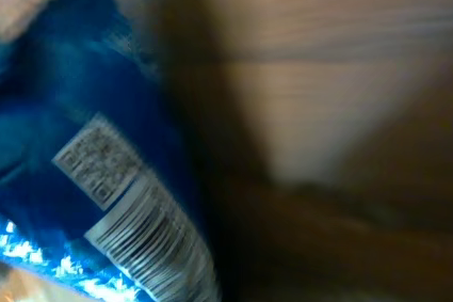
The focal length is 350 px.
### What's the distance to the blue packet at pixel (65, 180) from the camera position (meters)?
It's about 0.064 m away.

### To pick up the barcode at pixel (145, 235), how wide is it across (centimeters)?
Probably around 1.6 cm.

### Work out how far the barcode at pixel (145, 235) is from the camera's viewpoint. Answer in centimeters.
6.5 cm from the camera.

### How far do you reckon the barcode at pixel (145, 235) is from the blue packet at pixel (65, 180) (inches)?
About 0.7 in, straight-line.

